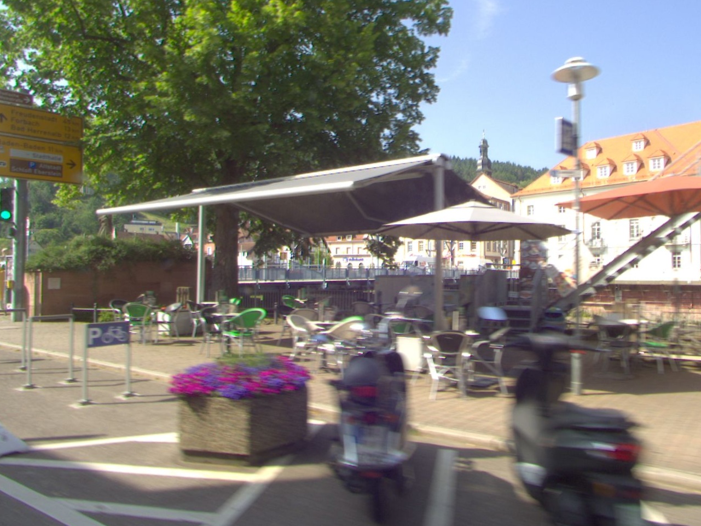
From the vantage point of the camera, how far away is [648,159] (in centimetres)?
5806

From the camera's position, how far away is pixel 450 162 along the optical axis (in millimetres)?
9343

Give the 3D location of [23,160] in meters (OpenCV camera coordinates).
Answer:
(-8.78, -2.68, 15.71)

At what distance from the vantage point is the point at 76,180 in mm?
16521

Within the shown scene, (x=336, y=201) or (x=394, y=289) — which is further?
(x=394, y=289)

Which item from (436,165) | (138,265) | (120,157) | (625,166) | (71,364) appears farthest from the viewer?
(625,166)

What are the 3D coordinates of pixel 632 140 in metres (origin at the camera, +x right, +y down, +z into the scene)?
(33.77, -14.12, 60.75)

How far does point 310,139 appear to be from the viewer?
1331 cm

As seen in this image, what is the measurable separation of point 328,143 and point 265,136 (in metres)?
2.28

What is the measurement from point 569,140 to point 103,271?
47.7 ft

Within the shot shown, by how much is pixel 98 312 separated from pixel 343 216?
7.15 m

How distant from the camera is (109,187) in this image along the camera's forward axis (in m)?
18.2

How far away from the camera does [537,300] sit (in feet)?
36.0

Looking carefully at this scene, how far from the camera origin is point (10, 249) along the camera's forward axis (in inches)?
698

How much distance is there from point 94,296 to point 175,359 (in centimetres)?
896

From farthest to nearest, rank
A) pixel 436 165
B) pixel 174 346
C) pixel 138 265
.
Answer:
pixel 138 265 → pixel 174 346 → pixel 436 165

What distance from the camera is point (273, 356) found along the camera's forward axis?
32.1ft

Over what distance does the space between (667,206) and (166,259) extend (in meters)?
14.9

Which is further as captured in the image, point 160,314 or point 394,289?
point 394,289

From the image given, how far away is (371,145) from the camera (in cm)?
1432

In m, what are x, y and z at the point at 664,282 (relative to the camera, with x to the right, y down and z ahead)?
(32.11, 1.98, 51.77)

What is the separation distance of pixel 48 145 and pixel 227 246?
5.45 metres

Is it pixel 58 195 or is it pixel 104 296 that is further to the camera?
pixel 58 195
